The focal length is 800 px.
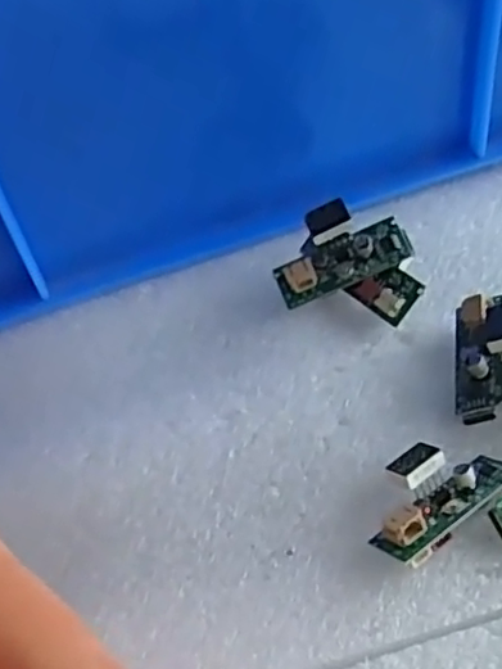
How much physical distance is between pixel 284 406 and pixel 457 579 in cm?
6.5

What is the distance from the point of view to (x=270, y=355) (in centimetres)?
22.5

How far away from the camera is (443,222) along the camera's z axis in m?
0.256

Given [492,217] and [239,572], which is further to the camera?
[492,217]

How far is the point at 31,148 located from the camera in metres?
0.232

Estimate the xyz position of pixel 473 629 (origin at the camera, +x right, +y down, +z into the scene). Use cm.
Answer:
(4.7, 6.2, 15.8)

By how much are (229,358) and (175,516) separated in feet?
0.173

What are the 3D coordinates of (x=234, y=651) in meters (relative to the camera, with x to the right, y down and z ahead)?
(-0.004, 0.067, 0.164)

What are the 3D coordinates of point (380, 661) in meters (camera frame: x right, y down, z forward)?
(0.027, 0.068, 0.156)

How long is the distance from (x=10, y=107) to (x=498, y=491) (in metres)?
0.155

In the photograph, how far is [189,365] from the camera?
0.227 meters

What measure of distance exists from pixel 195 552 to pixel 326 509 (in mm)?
32

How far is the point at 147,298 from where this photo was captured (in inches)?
9.76

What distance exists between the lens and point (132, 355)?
0.763 feet

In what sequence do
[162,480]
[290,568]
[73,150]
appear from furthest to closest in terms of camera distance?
[73,150]
[162,480]
[290,568]

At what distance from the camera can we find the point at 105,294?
0.247 m

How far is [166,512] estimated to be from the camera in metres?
0.192

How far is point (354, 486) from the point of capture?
18.9 cm

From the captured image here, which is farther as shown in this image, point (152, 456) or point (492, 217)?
point (492, 217)

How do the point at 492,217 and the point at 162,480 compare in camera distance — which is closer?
the point at 162,480

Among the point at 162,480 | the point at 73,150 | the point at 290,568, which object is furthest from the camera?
the point at 73,150

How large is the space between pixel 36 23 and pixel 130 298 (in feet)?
0.237

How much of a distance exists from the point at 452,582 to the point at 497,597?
0.41 inches
